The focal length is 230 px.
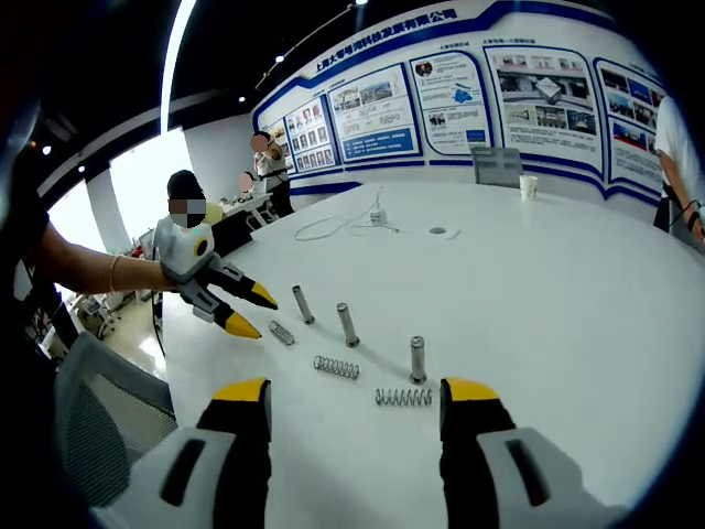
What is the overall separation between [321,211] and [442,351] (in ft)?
2.514

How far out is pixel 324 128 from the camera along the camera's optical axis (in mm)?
2739

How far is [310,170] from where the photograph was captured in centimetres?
341.8

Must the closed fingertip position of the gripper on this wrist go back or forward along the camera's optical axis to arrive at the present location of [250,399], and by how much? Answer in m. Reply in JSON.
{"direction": "back", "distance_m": 0.048}

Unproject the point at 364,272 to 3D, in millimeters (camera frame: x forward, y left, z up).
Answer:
(410, -13, 0)

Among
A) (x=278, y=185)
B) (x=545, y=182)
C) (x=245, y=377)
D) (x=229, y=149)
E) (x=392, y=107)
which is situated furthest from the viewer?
(x=229, y=149)

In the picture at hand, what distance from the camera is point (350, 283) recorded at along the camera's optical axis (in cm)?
38.5

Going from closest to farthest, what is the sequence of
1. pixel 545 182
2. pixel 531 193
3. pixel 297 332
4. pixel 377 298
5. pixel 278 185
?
1. pixel 297 332
2. pixel 377 298
3. pixel 531 193
4. pixel 545 182
5. pixel 278 185

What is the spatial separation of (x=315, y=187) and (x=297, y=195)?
0.627m

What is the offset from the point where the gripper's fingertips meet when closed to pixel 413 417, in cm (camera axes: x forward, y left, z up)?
(4.7, -4.6, -6.6)

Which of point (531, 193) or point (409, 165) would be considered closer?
point (531, 193)

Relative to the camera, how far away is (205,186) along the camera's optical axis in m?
3.578

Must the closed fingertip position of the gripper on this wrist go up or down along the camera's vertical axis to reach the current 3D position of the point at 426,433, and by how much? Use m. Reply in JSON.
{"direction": "down", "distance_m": 0.074}

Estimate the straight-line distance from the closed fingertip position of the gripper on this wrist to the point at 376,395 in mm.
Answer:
90

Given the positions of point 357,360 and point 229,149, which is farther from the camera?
point 229,149

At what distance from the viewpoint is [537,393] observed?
0.482ft

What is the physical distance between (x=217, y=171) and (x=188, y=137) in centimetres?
101.8

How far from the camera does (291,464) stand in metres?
0.145

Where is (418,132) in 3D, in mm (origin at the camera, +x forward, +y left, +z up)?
(1972, -616, 1413)

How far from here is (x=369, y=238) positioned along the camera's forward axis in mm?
544

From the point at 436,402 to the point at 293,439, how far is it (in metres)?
0.137

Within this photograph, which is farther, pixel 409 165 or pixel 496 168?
pixel 409 165

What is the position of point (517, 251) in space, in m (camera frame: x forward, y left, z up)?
(0.362, -0.303, 0.040)

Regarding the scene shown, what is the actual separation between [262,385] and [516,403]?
0.684 feet

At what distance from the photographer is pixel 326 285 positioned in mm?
395

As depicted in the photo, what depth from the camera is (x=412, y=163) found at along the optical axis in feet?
7.324

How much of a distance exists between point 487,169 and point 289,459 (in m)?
1.929
